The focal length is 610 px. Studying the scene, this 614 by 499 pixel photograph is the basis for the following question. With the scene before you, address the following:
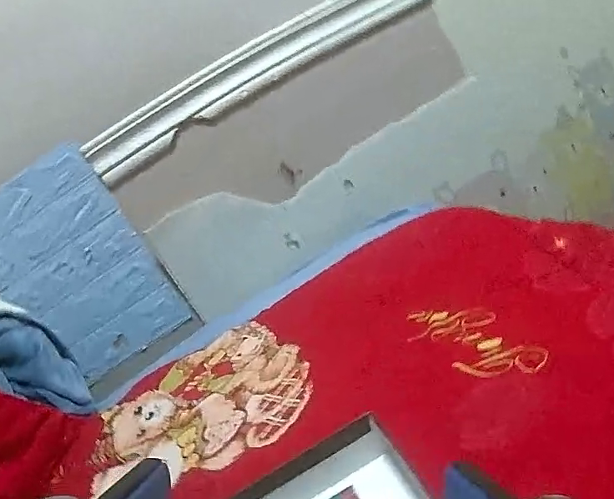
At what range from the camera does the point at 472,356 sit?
19.85 inches

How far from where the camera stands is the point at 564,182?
128.9cm

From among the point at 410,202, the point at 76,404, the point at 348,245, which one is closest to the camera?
the point at 76,404

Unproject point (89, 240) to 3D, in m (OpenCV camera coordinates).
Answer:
(-0.384, -0.021, 1.061)

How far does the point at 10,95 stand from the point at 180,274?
45.5 centimetres

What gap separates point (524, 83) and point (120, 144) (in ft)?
2.69

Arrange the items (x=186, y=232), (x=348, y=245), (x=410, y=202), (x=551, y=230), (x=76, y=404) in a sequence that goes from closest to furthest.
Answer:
(x=551, y=230), (x=76, y=404), (x=348, y=245), (x=186, y=232), (x=410, y=202)

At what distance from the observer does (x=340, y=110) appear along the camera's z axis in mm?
1146

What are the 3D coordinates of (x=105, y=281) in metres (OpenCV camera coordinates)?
(-0.360, 0.052, 1.076)

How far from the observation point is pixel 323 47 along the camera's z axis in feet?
3.68

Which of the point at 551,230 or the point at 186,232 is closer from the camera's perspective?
the point at 551,230

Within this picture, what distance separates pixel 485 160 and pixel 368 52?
1.060ft

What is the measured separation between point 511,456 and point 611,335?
13.5 centimetres

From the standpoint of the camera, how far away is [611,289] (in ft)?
1.62

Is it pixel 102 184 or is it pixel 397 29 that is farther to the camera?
pixel 397 29

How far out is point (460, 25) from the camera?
1182 mm

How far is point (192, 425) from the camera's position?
0.67 m

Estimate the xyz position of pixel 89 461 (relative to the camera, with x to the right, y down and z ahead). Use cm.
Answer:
(-26.9, 25.5, 70.2)

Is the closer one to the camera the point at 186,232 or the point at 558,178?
the point at 186,232

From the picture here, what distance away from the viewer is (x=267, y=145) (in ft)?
3.68

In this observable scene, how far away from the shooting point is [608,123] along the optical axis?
1.30 meters

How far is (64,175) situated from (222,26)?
1.266 ft

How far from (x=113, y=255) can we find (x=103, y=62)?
348 millimetres
